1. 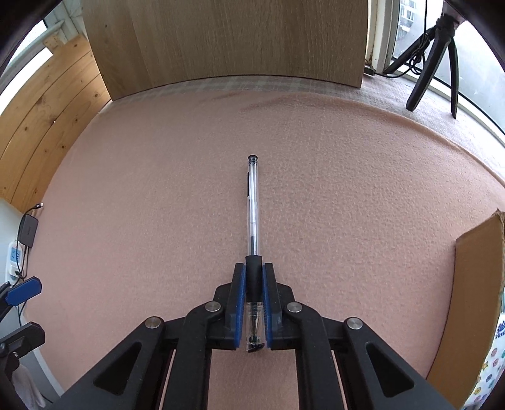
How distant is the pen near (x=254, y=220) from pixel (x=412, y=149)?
7.3 inches
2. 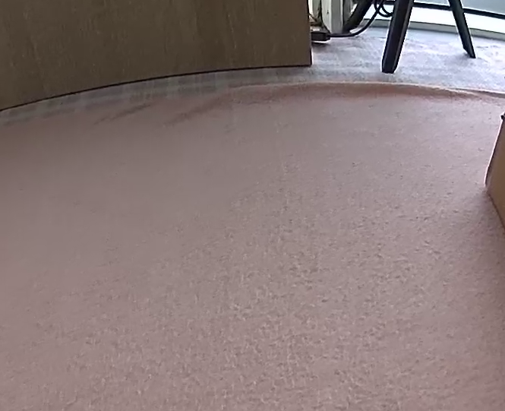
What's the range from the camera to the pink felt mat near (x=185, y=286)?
10.4 inches
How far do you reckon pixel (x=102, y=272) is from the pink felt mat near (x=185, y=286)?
2.2 inches
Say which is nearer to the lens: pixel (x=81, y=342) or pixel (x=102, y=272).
Pixel (x=81, y=342)
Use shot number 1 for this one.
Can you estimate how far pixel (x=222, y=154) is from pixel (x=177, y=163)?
1.9 inches
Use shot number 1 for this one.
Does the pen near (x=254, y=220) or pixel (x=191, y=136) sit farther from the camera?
Pixel (x=191, y=136)
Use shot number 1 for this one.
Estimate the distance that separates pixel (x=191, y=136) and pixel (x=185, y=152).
1.0 inches
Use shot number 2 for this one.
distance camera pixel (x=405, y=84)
16.7 inches
